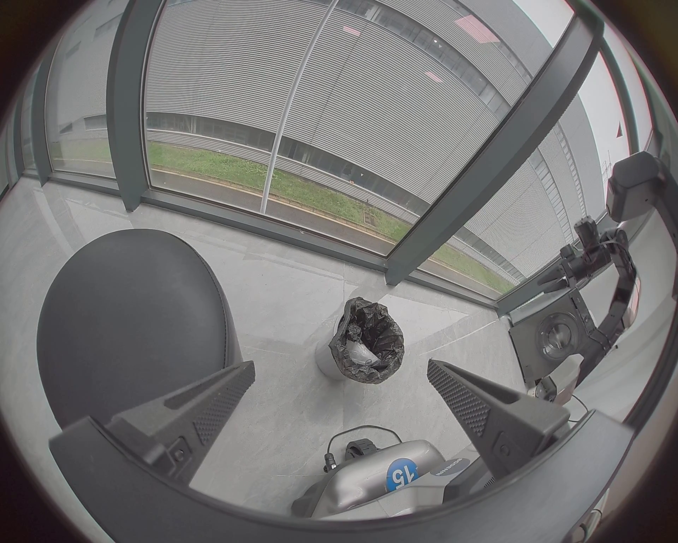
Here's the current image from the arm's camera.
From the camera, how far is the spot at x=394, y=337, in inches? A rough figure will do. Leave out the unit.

21

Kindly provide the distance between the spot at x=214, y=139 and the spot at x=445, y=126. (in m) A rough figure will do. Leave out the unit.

0.91

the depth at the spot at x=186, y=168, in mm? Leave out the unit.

611

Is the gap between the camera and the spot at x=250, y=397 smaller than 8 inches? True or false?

false

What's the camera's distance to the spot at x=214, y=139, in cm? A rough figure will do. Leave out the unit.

54

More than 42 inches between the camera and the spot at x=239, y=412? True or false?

false

